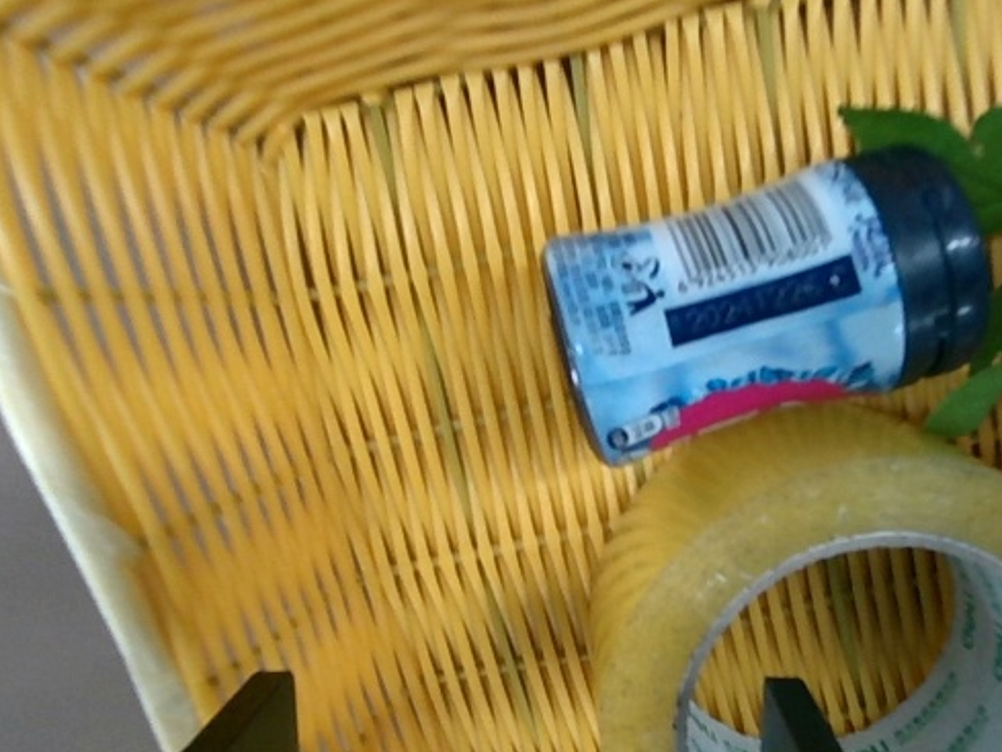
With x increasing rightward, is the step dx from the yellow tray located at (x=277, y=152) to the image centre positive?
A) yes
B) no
A

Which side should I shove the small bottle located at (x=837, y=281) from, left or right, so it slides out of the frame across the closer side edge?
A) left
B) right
A

